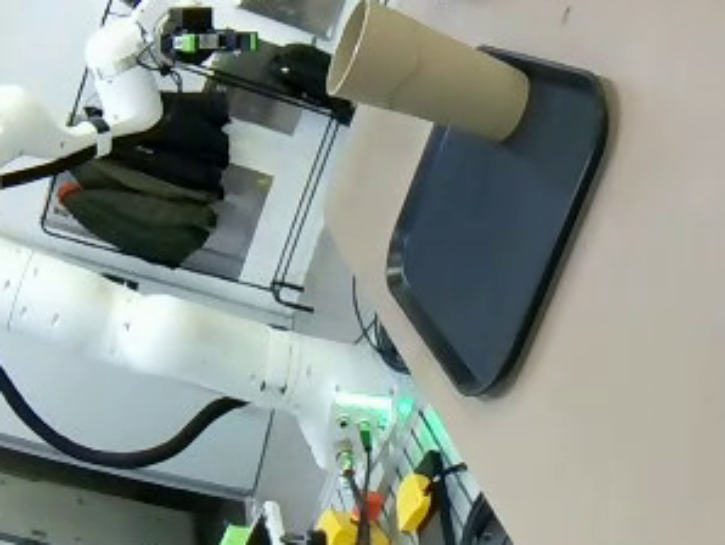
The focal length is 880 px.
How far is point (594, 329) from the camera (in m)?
0.567
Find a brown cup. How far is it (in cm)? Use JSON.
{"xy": [402, 66], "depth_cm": 68.3}
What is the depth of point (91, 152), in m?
1.278
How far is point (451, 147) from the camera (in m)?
0.879
